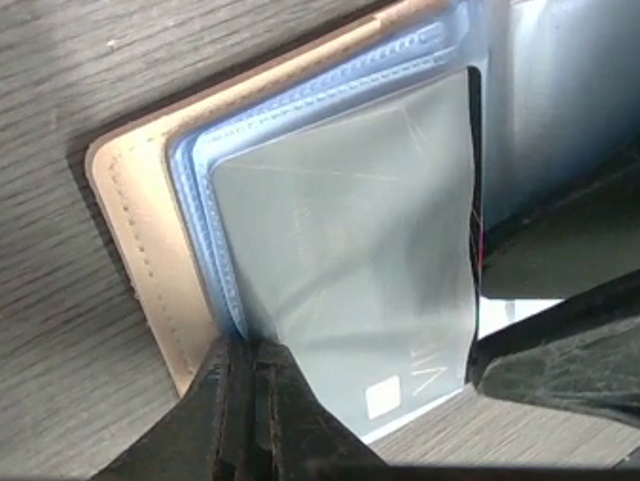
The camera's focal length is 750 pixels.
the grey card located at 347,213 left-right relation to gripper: Right
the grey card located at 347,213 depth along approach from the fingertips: 0.7 inches
